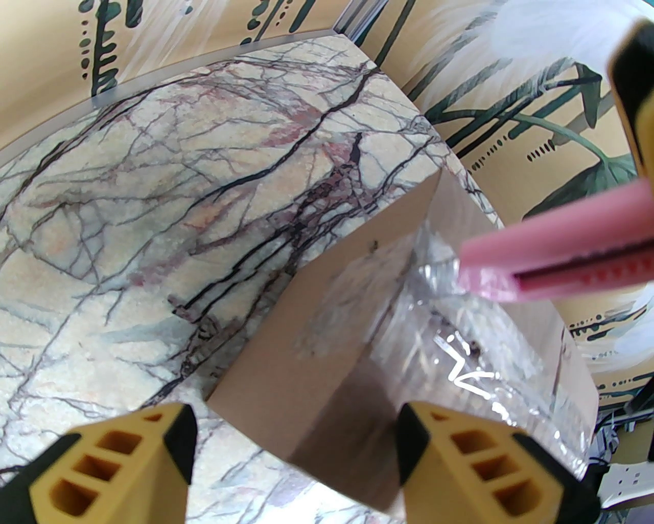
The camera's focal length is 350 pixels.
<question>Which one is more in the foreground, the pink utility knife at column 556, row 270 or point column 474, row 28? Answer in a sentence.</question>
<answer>Between the pink utility knife at column 556, row 270 and point column 474, row 28, the one more in the foreground is the pink utility knife at column 556, row 270.</answer>
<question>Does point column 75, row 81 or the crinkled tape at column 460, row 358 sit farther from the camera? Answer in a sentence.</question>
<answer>Of point column 75, row 81 and the crinkled tape at column 460, row 358, the one sitting further away is point column 75, row 81.</answer>
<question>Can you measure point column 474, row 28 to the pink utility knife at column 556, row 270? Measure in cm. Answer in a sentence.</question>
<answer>Taking depth into account, point column 474, row 28 and the pink utility knife at column 556, row 270 are 48.7 cm apart.</answer>
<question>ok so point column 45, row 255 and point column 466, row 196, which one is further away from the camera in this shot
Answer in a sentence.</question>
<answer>For point column 45, row 255 versus point column 466, row 196, the deeper object is point column 45, row 255.</answer>
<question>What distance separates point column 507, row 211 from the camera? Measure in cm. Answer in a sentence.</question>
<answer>From where the picture was taken, point column 507, row 211 is about 48.8 cm away.</answer>
